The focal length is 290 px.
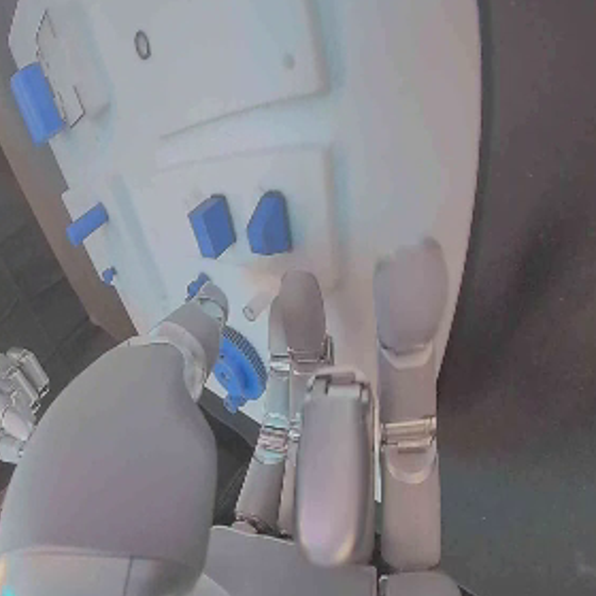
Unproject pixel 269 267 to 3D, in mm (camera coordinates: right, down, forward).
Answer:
(-14, -13, 148)

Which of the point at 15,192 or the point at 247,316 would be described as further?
the point at 15,192

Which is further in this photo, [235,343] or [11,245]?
[11,245]

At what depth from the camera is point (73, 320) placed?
996 mm

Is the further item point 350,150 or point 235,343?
point 235,343

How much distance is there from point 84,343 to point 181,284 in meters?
1.217

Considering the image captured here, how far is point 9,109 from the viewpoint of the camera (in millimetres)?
264

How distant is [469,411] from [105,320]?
613mm

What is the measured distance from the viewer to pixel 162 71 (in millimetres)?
115

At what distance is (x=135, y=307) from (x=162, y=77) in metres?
0.254

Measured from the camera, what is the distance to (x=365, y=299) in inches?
5.19

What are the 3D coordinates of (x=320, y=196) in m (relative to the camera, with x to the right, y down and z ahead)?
(0.009, -0.031, 0.112)

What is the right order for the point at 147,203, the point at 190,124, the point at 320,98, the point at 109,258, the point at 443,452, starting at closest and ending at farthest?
the point at 320,98, the point at 190,124, the point at 443,452, the point at 147,203, the point at 109,258

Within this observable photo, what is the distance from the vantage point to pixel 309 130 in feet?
0.350

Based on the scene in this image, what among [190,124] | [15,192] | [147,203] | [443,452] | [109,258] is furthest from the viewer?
[15,192]

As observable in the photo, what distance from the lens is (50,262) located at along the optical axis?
845 mm

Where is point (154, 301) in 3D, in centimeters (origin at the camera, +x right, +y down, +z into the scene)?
(-14.1, -0.1, 26.1)

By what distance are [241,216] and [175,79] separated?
6.2 cm

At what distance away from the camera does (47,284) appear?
0.851 meters

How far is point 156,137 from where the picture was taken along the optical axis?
0.149m

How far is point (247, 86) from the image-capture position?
3.98 inches

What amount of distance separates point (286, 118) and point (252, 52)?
24mm

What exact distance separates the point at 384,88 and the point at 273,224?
0.059 meters
